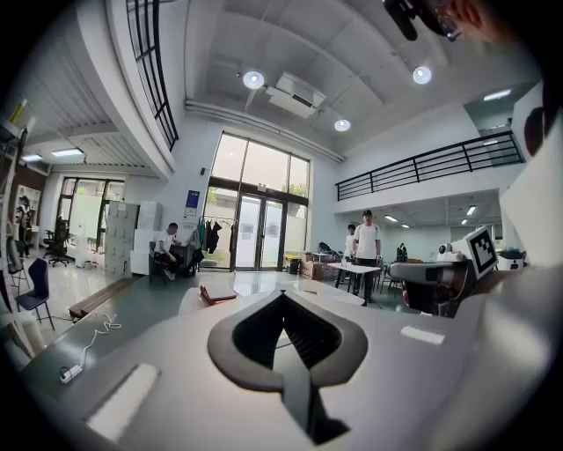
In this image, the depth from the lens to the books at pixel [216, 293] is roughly 67.0 centimetres.
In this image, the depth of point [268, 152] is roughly 456.8 centimetres.
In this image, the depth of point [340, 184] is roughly 528.1 centimetres.
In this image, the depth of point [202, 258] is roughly 303.7 centimetres.
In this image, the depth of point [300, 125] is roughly 460.9 centimetres.
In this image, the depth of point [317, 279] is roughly 387.8 centimetres.
